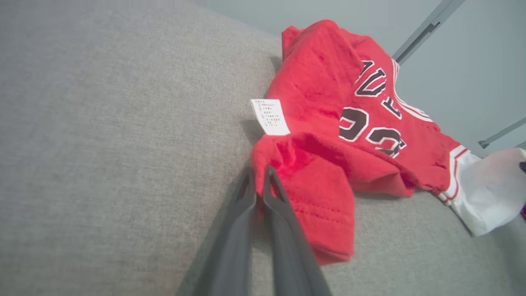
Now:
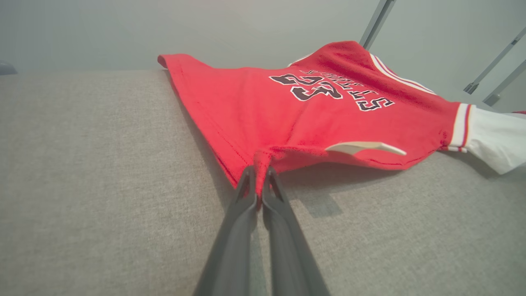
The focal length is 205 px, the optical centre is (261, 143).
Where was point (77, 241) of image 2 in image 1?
[124, 63]
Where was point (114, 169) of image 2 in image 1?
[160, 40]
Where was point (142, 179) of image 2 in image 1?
[178, 53]
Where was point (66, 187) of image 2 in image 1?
[123, 35]
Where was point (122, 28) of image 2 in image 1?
out of view
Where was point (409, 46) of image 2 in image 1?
[433, 81]
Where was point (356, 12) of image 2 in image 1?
[393, 30]
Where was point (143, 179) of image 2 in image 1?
[178, 53]
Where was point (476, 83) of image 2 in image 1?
[486, 142]
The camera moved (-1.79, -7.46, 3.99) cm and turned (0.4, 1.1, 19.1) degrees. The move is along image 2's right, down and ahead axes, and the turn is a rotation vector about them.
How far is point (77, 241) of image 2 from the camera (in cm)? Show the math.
In image 1: (124, 63)
Lens distortion: too large to triangulate
Depth by eye: about 10.7 cm
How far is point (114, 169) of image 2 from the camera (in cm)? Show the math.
In image 1: (160, 40)
Lens distortion: small
With the camera's turn undone = (160, 40) rotated by (-0.4, -1.1, -19.1) degrees = (127, 80)
Disparity in y = 80 - 169 = -89 px
Pixels from centre = 80 - 143 = -63 px
Depth = (focal length * move down - pixels from centre * move ahead) / disparity = (205 * (-7.46) - (-63) * 3.99) / (-89) = (-1529.3 - (-251.37)) / (-89) = -1277.93 / (-89) = 14.4 cm
